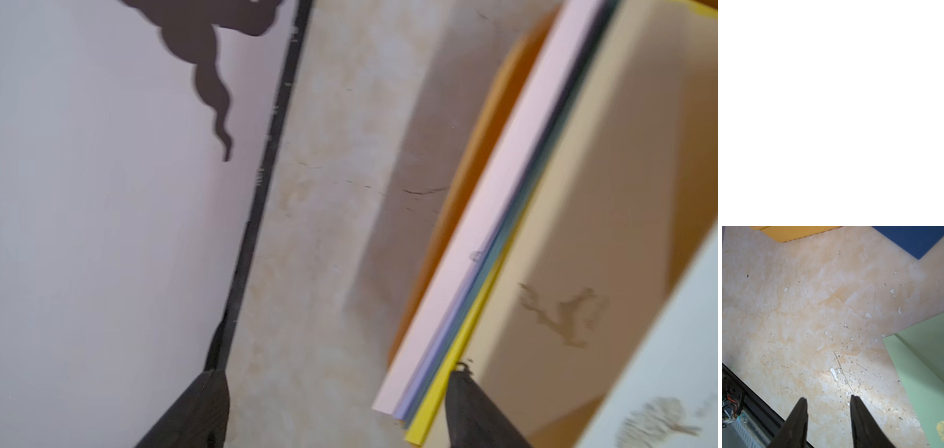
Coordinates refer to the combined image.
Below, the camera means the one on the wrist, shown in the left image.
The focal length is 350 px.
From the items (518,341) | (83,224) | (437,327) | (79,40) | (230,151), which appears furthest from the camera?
(230,151)

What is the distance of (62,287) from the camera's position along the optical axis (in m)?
0.290

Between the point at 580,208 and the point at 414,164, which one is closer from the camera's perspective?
the point at 580,208

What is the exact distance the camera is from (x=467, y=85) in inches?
9.16

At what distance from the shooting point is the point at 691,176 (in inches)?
4.90

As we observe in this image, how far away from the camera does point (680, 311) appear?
122 millimetres

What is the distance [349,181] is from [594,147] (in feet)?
0.603

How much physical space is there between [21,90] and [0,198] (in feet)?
0.247

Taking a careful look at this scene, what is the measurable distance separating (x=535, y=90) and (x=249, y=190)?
31.0 centimetres

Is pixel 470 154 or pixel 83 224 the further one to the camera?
pixel 83 224

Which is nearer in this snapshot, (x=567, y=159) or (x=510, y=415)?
(x=567, y=159)

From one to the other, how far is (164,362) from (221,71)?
0.332m

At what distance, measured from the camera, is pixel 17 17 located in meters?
0.191

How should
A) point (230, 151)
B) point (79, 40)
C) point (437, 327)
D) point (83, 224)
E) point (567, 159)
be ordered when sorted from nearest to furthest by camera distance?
1. point (567, 159)
2. point (437, 327)
3. point (79, 40)
4. point (83, 224)
5. point (230, 151)

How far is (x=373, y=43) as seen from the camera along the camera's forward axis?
0.262 meters

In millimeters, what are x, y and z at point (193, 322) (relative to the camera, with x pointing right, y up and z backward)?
(-203, -112, -427)

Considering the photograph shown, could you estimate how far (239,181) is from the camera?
1.227 ft

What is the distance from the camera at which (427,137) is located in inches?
9.94

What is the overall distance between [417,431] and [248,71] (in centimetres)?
30.1

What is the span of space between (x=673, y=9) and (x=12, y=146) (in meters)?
0.352

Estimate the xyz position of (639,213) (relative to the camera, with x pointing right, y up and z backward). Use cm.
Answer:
(9.7, 0.4, -13.3)

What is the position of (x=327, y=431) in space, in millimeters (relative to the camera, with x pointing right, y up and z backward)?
(-31, -182, -349)

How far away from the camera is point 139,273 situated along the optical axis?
1.115ft
